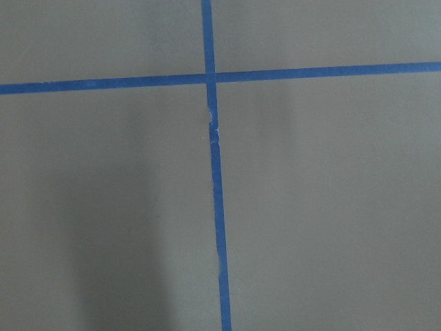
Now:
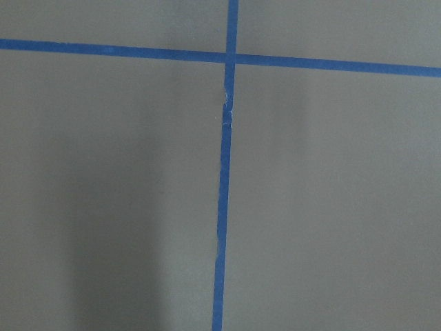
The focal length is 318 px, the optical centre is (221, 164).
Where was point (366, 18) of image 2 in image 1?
[339, 23]
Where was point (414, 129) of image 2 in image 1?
[399, 125]
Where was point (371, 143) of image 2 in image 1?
[358, 144]
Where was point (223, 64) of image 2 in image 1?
[204, 84]
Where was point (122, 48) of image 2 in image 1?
[104, 81]
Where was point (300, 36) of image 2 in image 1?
[276, 49]
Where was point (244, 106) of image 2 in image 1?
[230, 123]
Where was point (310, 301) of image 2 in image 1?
[316, 306]
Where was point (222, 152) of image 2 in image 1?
[213, 170]
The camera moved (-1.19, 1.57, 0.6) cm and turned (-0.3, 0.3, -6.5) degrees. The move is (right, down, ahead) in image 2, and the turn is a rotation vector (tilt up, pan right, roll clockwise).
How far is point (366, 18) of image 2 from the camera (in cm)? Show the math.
Same point in image 1: (339, 23)
Lens distortion: small
Corrected for the turn = (339, 23) rotated by (0.3, -0.3, 6.5) degrees = (353, 35)
Disparity in y = 35 − 18 = 17 px
Pixels from centre = 35 − 164 = -129 px
Depth = (focal length × move down − pixels from centre × move ahead) ÷ disparity = (318 × 1.57 − (-129) × 0.6) ÷ 17 = (499.26 − (-77.4)) ÷ 17 = 576.66 ÷ 17 = 33.9 cm
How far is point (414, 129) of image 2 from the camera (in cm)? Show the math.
Same point in image 1: (399, 125)
Lens distortion: small
Corrected for the turn = (399, 125) rotated by (0.3, -0.3, 6.5) degrees = (400, 144)
Disparity in y = 144 − 129 = 15 px
Pixels from centre = 144 − 164 = -20 px
Depth = (focal length × move down − pixels from centre × move ahead) ÷ disparity = (318 × 1.57 − (-20) × 0.6) ÷ 15 = (499.26 − (-12)) ÷ 15 = 511.26 ÷ 15 = 34.1 cm
